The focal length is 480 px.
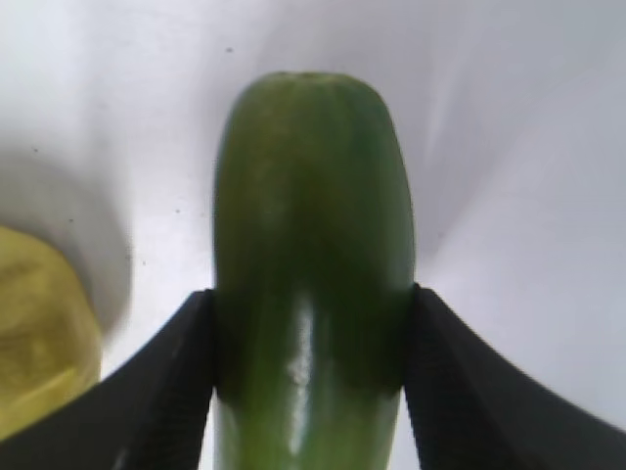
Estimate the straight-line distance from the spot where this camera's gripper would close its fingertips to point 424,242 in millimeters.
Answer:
47

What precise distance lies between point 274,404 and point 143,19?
100mm

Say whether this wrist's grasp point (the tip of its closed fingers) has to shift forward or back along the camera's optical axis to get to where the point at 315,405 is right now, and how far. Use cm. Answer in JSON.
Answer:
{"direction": "back", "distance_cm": 2.7}

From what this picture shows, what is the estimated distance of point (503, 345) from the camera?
6.39 inches

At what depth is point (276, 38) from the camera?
0.125 metres

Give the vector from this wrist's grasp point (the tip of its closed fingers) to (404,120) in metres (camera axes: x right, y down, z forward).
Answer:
(0.026, -0.052, 0.011)

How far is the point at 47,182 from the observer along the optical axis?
0.147m

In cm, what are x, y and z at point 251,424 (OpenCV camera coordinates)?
(-1.3, 4.2, 9.8)

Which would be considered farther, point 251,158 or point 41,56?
point 41,56

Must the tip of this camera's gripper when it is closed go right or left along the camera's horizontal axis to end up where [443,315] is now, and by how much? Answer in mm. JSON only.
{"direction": "right", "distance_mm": 28}

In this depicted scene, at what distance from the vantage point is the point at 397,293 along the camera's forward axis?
0.101m

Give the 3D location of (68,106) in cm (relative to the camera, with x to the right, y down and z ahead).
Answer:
(-6.9, -3.1, 13.7)

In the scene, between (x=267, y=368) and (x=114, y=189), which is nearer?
(x=267, y=368)

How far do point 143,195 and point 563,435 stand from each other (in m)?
0.125

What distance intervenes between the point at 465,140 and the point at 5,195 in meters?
0.139

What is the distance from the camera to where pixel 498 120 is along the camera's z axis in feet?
0.429

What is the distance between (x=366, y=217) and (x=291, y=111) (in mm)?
25

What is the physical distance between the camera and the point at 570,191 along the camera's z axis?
0.453 feet

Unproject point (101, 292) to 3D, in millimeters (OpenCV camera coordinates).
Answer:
(-72, 25, 163)

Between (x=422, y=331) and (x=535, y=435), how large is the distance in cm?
3.6

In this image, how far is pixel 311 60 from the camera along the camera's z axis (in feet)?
0.416

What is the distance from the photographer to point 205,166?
142 mm

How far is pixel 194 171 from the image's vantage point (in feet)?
0.469

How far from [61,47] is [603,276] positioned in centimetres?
17.0

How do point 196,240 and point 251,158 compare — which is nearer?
point 251,158
